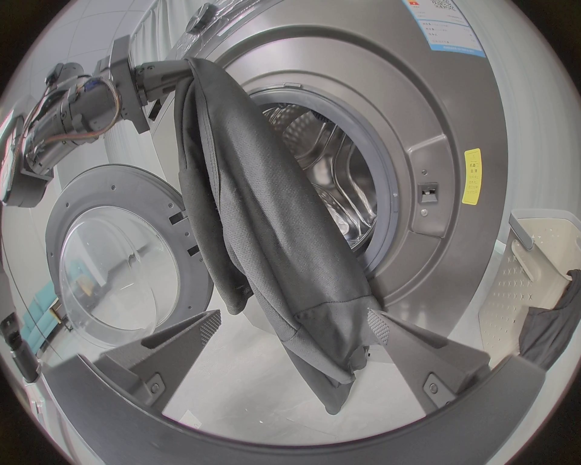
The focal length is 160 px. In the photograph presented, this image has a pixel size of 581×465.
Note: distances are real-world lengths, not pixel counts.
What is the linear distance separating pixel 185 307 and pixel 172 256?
5.21 inches

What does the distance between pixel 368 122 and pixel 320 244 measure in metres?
0.13

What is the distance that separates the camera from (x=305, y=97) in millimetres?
133

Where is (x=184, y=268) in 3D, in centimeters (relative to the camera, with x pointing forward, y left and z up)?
(29.8, 23.4, -8.2)

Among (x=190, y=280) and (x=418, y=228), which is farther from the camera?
(x=190, y=280)

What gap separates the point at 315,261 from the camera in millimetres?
155

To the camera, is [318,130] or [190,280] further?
[318,130]

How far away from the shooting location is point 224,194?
4.67 inches

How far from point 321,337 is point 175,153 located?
0.42m

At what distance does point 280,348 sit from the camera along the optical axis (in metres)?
0.47

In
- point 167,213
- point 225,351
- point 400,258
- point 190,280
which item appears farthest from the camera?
point 225,351

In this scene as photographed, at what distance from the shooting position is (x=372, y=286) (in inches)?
8.48

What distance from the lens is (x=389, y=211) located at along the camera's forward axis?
0.506ft

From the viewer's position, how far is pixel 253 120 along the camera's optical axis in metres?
0.11

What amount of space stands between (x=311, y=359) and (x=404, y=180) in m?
0.23

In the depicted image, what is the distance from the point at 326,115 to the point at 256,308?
48.6 cm

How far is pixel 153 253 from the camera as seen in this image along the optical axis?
259mm

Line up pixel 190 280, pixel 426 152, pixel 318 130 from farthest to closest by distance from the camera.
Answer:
pixel 318 130 → pixel 190 280 → pixel 426 152

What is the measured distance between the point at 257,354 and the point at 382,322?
0.56m

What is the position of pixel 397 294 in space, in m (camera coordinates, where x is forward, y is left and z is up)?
(0.196, -0.159, -0.093)

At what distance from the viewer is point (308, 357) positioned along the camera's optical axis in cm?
16.1

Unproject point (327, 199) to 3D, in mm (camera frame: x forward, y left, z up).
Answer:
(489, -118, 104)

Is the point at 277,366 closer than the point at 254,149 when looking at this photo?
No
